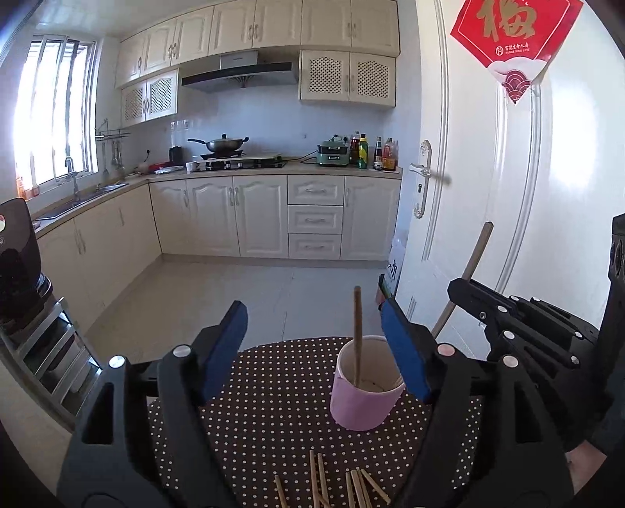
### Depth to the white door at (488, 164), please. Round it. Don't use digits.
forty centimetres

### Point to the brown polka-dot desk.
(274, 395)

